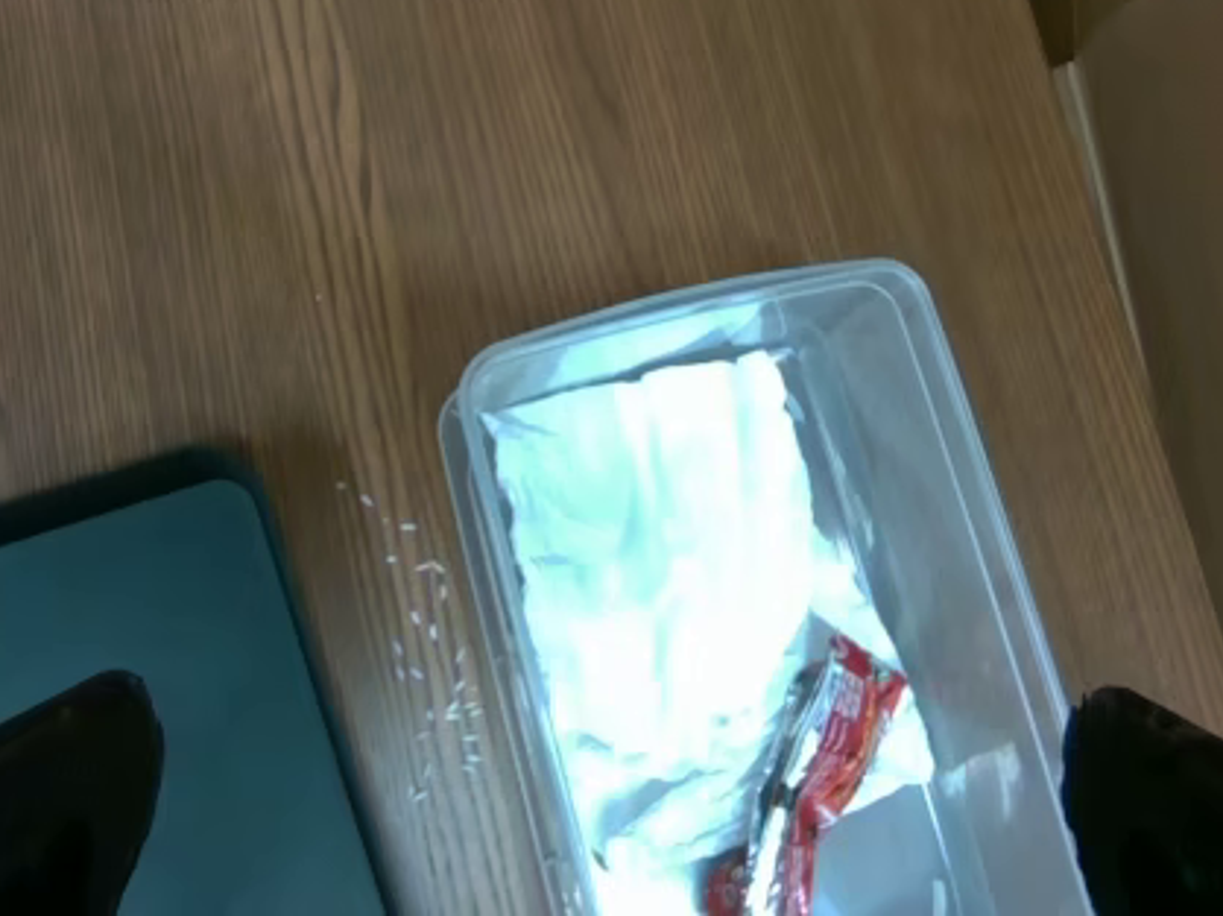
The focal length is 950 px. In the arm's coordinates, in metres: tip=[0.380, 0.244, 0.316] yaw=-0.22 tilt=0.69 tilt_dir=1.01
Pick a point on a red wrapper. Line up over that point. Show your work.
Red wrapper: pixel (832, 738)
Spot straight below the gripper: (413, 610)
Error right in the picture ≈ 0.158 m
Error up in the picture ≈ -0.048 m
Picture right, in the arm's axes = (cos(yaw), sin(yaw)) = (cos(-0.22), sin(-0.22)) = (0.976, -0.218)
Picture up, in the arm's axes = (-sin(yaw), cos(yaw)) = (0.218, 0.976)
Move = error right · picture right + error up · picture up = 0.158 · (0.976, -0.218) + (-0.048) · (0.218, 0.976) = (0.144, -0.081) m
Goal = tip + move = (0.380, 0.244) + (0.144, -0.081) = (0.524, 0.163) m
Distance to move = √(0.144² + (-0.081)²) = 0.165 m
Lined up already (within 0.02 m)? 0.165 ≥ 0.02, so no
